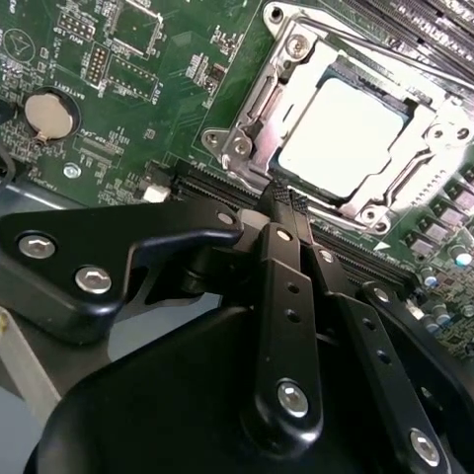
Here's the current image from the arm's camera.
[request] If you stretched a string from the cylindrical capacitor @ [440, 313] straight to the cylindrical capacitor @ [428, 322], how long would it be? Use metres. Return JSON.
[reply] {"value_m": 0.009}
